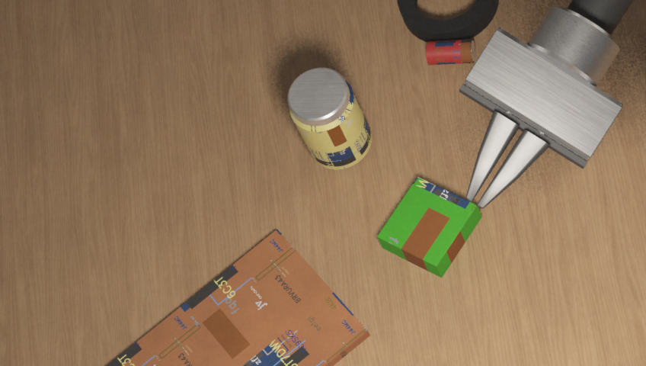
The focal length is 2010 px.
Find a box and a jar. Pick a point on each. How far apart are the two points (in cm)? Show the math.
Box: at (430, 226), depth ≈ 208.2 cm
Jar: at (329, 118), depth ≈ 208.6 cm
Gap across the image ≈ 15.3 cm
Depth gap = 208.6 - 208.2 = 0.4 cm
Straight-line distance = sqrt(gap across the image^2 + depth gap^2) = sqrt(15.3^2 + 0.4^2) = 15.3 cm
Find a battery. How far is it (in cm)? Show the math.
Position in the image: (450, 52)
Edges: (426, 53), (474, 50)
Size in pixels = sqrt((474 - 426)^2 + (53 - 50)^2) = 48 px
True size ≈ 5.3 cm
Depth = focal length * true size / size in pixels = 2010 * 5.3 / 48 = 221.9 cm
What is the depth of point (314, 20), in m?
2.278
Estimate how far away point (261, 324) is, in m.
2.095
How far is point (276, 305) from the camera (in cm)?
210.1
